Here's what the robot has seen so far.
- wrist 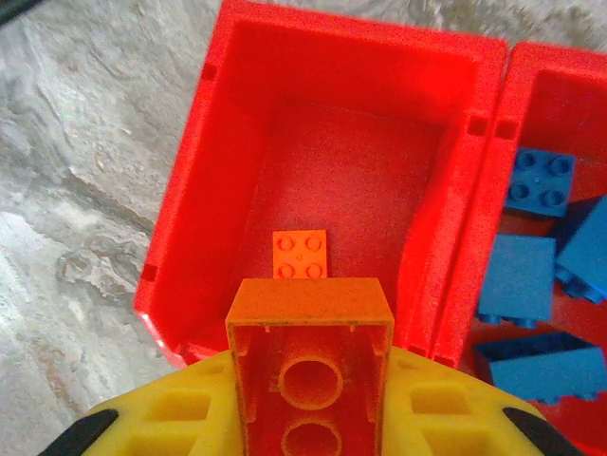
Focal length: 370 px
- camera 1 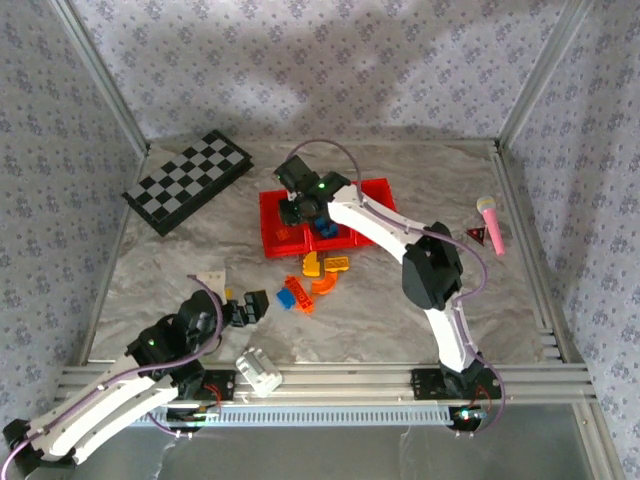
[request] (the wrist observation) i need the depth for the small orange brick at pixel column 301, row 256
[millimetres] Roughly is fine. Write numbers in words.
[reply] Two hundred eleven millimetres.
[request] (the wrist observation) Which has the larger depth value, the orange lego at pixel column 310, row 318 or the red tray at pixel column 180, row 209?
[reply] The red tray.
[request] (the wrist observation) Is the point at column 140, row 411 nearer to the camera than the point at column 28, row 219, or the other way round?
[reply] The point at column 140, row 411.
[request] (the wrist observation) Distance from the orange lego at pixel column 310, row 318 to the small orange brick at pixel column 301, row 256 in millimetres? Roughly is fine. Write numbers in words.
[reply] One hundred forty-three millimetres.
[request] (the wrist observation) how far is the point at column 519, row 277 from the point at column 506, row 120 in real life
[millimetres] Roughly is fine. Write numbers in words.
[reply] Seventy-six millimetres.
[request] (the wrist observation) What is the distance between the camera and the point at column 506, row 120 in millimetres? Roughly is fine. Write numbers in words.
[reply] One hundred thirty-five millimetres.
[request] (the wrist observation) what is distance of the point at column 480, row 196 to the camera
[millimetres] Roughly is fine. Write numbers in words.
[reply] One hundred thirty-five millimetres.
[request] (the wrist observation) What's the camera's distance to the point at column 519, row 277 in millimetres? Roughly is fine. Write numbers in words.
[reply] One hundred seventy millimetres.
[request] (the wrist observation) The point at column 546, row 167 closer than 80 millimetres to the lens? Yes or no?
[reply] No.
